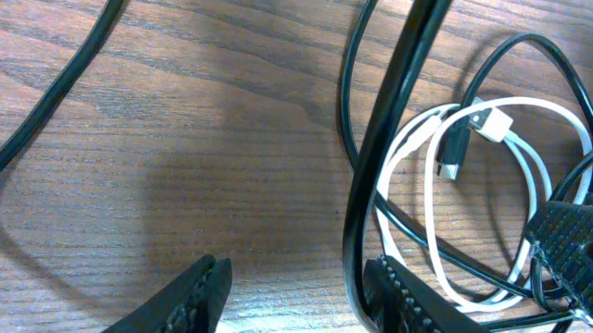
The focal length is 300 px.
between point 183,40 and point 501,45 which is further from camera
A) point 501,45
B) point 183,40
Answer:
A)
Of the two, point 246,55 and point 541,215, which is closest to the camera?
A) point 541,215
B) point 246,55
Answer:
A)
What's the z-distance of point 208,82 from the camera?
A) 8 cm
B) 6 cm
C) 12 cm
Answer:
C)
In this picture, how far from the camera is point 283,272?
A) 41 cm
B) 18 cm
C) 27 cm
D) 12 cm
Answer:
D)
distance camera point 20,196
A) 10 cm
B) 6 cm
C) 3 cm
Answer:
A)
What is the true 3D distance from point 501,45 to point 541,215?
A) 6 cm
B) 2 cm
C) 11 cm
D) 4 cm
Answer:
C)
